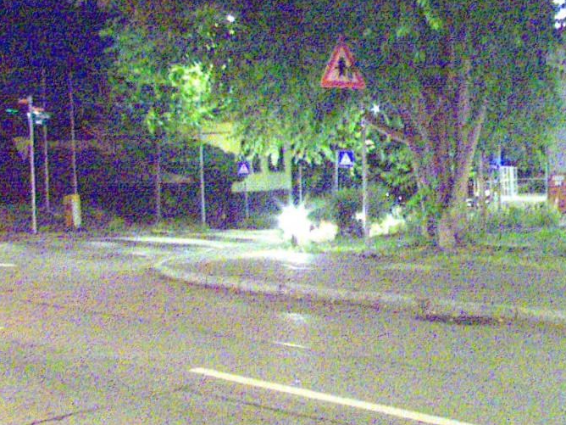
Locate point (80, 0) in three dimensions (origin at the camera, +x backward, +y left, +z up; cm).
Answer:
(-1136, 262, 270)

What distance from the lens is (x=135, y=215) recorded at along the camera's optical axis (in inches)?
1549

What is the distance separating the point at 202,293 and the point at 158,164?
72.3ft

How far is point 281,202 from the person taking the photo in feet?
160

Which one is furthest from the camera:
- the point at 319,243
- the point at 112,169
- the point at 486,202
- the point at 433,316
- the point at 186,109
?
the point at 112,169

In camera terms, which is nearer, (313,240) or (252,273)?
(252,273)

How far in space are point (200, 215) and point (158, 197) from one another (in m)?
7.31

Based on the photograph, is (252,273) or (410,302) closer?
(410,302)

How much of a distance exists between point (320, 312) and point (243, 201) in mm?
35155

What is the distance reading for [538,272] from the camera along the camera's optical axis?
1009cm

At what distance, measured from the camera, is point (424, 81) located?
1307 cm

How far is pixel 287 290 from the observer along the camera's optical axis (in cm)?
1043

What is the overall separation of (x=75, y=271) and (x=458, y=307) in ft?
27.3

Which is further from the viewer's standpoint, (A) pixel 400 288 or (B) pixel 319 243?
(B) pixel 319 243

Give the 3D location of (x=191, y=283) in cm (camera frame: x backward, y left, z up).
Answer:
(-1220, 125, -96)

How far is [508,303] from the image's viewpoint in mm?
8412

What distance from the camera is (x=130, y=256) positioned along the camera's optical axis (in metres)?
18.7

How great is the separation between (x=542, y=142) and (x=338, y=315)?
8186mm

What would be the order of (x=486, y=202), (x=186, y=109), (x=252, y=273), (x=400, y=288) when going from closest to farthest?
(x=400, y=288) → (x=252, y=273) → (x=486, y=202) → (x=186, y=109)

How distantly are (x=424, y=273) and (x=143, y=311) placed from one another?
3476 millimetres

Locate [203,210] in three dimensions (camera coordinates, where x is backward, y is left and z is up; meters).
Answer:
(-35.30, 3.16, 0.07)

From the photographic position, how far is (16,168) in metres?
45.3

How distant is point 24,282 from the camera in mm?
12870
